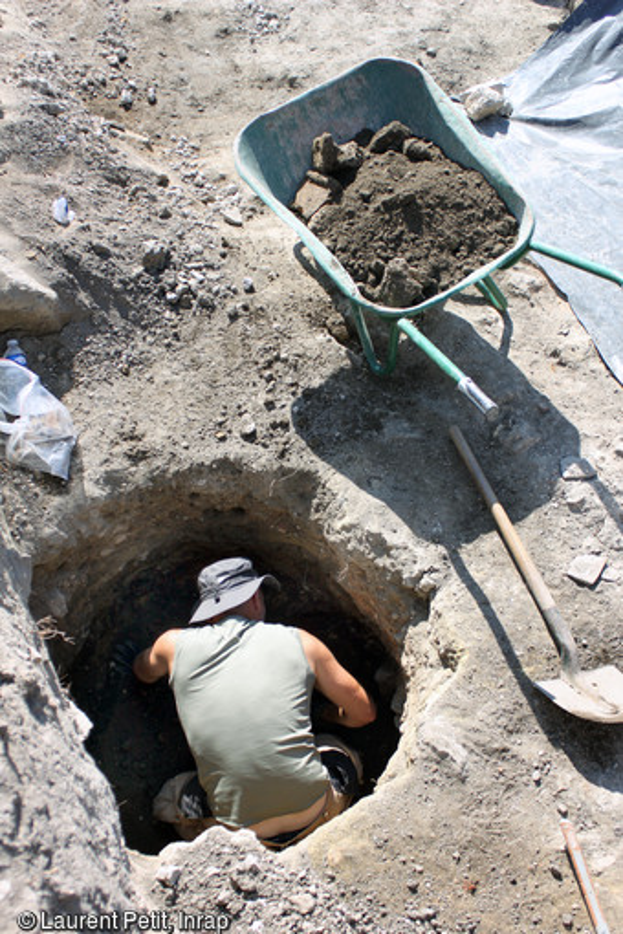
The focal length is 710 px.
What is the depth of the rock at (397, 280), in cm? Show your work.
Opposite edges: (400, 258), (400, 308)
Real span ≈ 23.7 cm
Span in the image = 308 − 258 = 50 px
Distance = focal length × real span ÷ span in the image = 710 × 23.7 ÷ 50 = 336.5 cm
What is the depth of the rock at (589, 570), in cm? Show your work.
Opposite edges: (566, 570), (604, 570)
Real span ≈ 17.0 cm
Span in the image = 604 − 566 = 38 px
Distance = focal length × real span ÷ span in the image = 710 × 17.0 ÷ 38 = 317.6 cm
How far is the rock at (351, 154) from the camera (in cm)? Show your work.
Opposite edges: (351, 140), (351, 169)
Real span ≈ 15.2 cm
Span in the image = 169 − 140 = 29 px
Distance = focal length × real span ÷ span in the image = 710 × 15.2 ÷ 29 = 372.1 cm
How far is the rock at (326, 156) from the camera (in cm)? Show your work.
Opposite edges: (325, 132), (325, 174)
Real span ≈ 22.5 cm
Span in the image = 174 − 132 = 42 px
Distance = focal length × real span ÷ span in the image = 710 × 22.5 ÷ 42 = 380.4 cm
